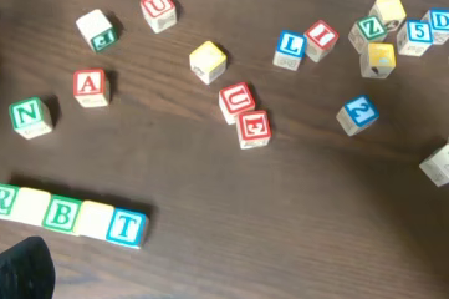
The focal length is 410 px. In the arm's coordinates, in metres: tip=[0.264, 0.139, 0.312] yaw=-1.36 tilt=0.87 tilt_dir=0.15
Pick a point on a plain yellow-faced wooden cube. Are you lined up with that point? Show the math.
Plain yellow-faced wooden cube: pixel (96, 213)
Going straight down, the gripper lands at: (222, 295)
Error right in the image ≈ -0.120 m
Error up in the image ≈ 0.068 m
Image right, in the arm's axes = (cos(yaw), sin(yaw)) = (cos(-1.36), sin(-1.36)) = (0.209, -0.978)
Image up, in the arm's axes = (-sin(yaw), cos(yaw)) = (0.978, 0.209)
Move = error right × image right + error up × image up = -0.120 × (0.209, -0.978) + 0.068 × (0.978, 0.209) = (0.041, 0.132) m
Goal = tip + move = (0.264, 0.139) + (0.041, 0.132) = (0.305, 0.271) m
Distance to move = √(0.041² + 0.132²) = 0.138 m
Lined up (within 0.02 m)? 0.138 ≥ 0.02, so no
